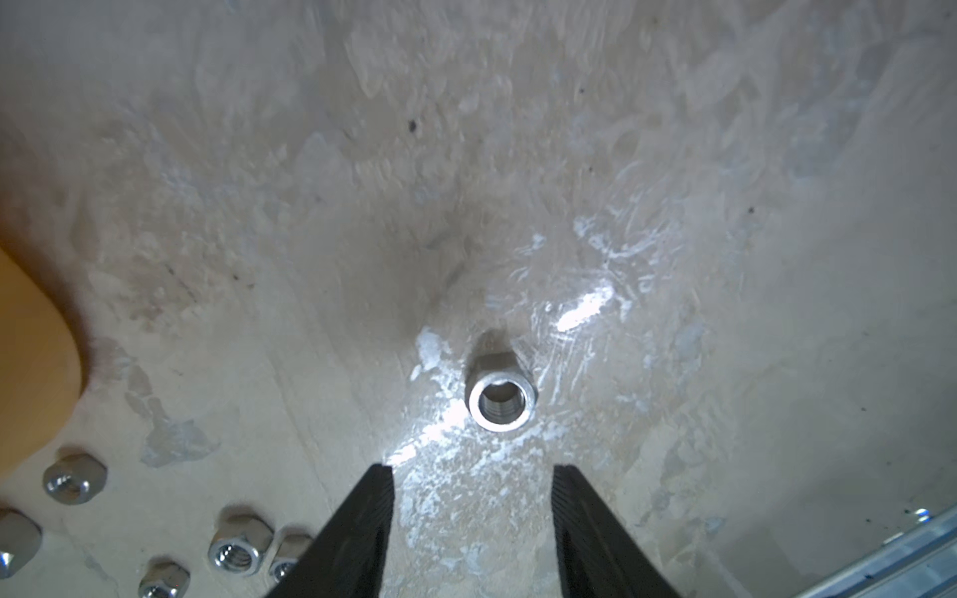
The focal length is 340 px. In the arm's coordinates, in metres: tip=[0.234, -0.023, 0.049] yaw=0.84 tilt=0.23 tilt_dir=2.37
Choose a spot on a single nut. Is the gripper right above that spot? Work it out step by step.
Single nut: at (499, 401)
Spot straight below the gripper: (474, 425)
Gap right in the image ≈ 0.009 m
Gap up in the image ≈ 0.003 m
Image right, in the arm's axes = (cos(yaw), sin(yaw)) = (cos(0.84), sin(0.84)) = (0.667, 0.745)
Image up, in the arm's axes = (-sin(yaw), cos(yaw)) = (-0.745, 0.667)
Move = gap right · image right + gap up · image up = 0.009 · (0.667, 0.745) + 0.003 · (-0.745, 0.667) = (0.004, 0.009) m
Target = tip + move = (0.234, -0.023) + (0.004, 0.009) = (0.238, -0.014) m
Distance to move = √(0.004² + 0.009²) = 0.010 m
Lined up (within 0.02 m)? 0.010 < 0.02, so yes
